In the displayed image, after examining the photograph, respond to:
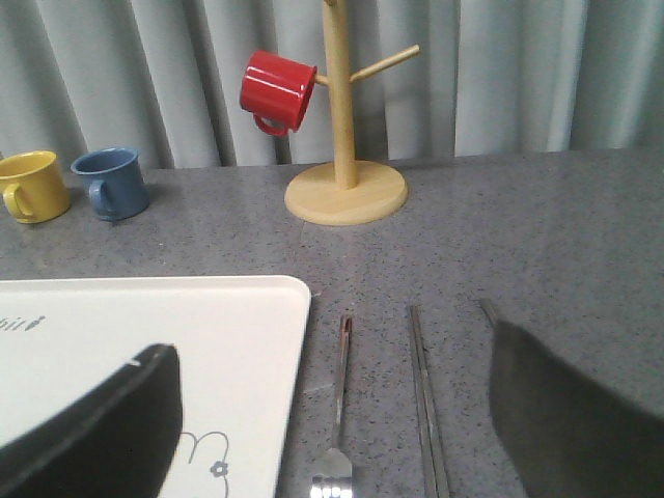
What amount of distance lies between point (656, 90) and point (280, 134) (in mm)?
468

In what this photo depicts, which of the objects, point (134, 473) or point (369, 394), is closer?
point (134, 473)

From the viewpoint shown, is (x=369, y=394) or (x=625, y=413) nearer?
(x=625, y=413)

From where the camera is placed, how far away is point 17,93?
2.322ft

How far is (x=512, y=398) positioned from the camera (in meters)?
0.105

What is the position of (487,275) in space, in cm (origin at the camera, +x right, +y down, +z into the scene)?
(14.4, 3.5, 46.7)

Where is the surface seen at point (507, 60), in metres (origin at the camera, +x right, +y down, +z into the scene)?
(0.217, -0.213, 0.623)

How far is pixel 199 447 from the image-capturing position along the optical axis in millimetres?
341

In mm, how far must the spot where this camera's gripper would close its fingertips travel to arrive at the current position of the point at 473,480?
237

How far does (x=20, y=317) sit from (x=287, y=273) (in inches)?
9.51

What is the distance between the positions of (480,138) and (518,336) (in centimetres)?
60.6

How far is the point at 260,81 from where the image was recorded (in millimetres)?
530

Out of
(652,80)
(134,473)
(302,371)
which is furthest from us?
(652,80)

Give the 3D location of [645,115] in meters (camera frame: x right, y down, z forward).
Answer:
(0.402, -0.154, 0.654)

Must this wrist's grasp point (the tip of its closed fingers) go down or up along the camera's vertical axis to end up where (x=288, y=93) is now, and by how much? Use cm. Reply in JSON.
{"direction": "up", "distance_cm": 17.9}

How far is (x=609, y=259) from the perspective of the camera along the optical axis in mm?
470

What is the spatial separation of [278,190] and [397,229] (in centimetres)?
17.7

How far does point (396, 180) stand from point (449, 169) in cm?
8.1

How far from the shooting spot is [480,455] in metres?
0.320

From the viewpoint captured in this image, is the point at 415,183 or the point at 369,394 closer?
the point at 369,394

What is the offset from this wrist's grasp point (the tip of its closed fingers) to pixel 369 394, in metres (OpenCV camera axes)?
(0.026, 0.081, 0.250)

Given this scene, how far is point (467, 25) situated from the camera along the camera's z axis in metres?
0.601

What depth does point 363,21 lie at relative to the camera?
0.629 meters

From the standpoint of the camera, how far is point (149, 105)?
0.722 m

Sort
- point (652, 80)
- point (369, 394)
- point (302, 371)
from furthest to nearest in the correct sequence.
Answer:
1. point (652, 80)
2. point (302, 371)
3. point (369, 394)

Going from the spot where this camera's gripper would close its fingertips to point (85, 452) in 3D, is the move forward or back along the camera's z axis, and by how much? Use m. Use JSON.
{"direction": "back", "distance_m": 0.041}

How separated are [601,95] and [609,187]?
0.491ft
